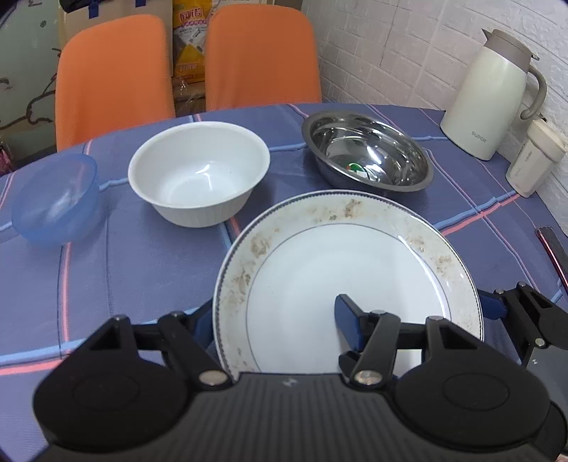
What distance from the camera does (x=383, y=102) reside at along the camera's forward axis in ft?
2.345

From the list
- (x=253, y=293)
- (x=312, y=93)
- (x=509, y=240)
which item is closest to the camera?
(x=253, y=293)

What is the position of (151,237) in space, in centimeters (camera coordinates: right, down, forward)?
(-11.5, 0.0, 19.2)

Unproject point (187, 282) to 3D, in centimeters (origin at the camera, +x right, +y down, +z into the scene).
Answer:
(-7.5, 3.2, 17.5)

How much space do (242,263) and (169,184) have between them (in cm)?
12.8

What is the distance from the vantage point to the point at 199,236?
0.658ft

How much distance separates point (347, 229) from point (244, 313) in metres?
0.091

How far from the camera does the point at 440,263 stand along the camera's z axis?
169 mm

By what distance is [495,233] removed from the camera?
26.8 cm

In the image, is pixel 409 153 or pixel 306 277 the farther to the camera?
pixel 409 153

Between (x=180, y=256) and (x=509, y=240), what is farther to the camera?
(x=509, y=240)

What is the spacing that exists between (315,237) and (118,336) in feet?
0.441

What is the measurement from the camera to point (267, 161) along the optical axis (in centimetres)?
19.7

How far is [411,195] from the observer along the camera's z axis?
27.8 centimetres

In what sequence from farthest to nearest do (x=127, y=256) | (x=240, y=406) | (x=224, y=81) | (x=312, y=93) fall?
(x=312, y=93), (x=224, y=81), (x=127, y=256), (x=240, y=406)

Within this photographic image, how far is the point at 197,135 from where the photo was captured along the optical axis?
22.4 cm

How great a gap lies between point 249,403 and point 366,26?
0.960 meters

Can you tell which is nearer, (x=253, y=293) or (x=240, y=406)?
(x=240, y=406)

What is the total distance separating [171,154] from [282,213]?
0.429 ft

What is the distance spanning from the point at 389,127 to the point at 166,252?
27.4cm

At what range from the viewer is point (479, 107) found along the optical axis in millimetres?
338

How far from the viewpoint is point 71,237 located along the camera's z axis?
173 mm

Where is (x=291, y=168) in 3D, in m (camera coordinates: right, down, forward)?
(-0.002, -0.071, 0.270)
